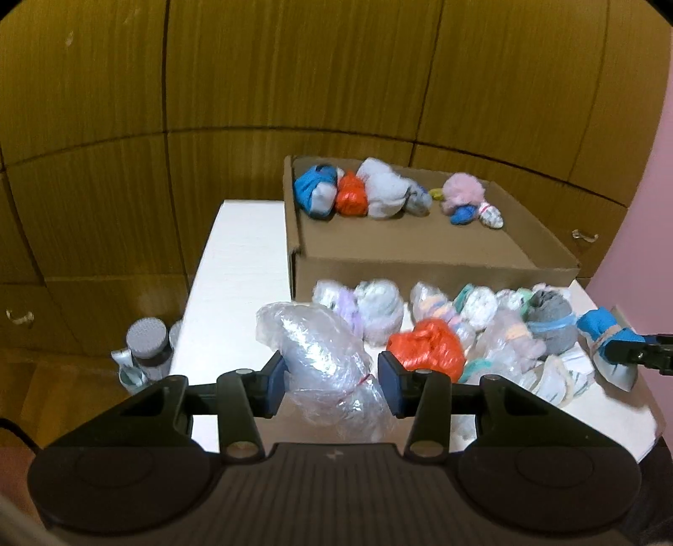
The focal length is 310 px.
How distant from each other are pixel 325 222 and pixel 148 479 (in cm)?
30.5

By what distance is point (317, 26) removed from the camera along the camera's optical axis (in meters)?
0.251

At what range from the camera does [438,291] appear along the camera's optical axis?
23.5 centimetres

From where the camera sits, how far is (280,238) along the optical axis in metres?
0.307

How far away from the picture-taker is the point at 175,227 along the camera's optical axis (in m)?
0.376

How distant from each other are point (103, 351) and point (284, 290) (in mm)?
506

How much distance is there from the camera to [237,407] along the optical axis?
0.077 m

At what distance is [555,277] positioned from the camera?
10.74 inches

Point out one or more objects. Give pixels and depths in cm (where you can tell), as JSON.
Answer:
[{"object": "pink wall", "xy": [661, 210]}, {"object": "shallow cardboard box", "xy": [421, 252]}, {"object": "white table", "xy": [236, 286], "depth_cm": 24.6}]

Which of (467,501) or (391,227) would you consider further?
(391,227)

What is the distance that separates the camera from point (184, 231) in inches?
15.04

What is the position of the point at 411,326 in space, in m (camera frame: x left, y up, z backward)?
(-0.059, -0.032, -0.236)

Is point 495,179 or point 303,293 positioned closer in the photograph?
point 303,293

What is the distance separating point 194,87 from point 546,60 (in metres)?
0.489

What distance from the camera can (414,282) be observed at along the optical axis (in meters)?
0.227

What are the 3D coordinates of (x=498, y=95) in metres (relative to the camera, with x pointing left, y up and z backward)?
(-0.230, 0.268, -0.337)

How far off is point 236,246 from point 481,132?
0.366 m
